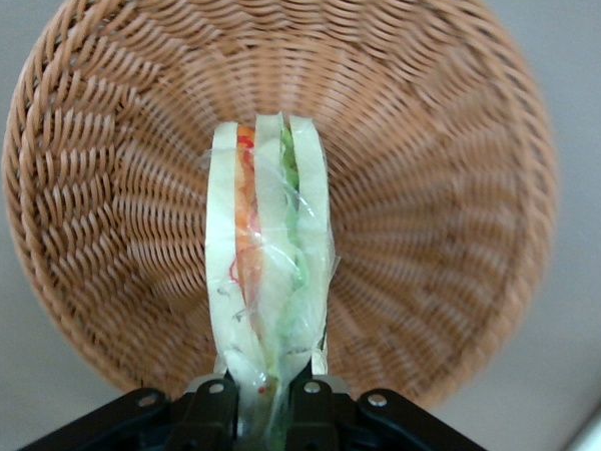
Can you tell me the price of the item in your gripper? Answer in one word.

Unknown

If I drew a straight line from the sandwich at pixel (267, 288) to the basket at pixel (443, 188), how long would it be? Tell me briefly.

Just about 15.0 centimeters.

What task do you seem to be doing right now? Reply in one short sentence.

I seem to be picking up a wrapped sandwich from a wicker basket or placing it there.

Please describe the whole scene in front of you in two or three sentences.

A black gripper at the bottom of the view holds a sandwich in clear plastic wrap, with white bread and orange, red and green fillings. Behind it is a round, brown woven basket with nothing else visible inside. The basket sits on a plain grey surface.

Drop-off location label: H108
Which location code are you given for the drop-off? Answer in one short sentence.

The drop-off location code is H108.

From the camera's point of view, which is nearer: the point at (503, 102) or the point at (242, 36)? Tell me briefly.

The point at (503, 102), I think.

Is the sandwich at pixel (267, 288) nearer to the point the photo was taken from than the basket at pixel (443, 188)?

Yes.

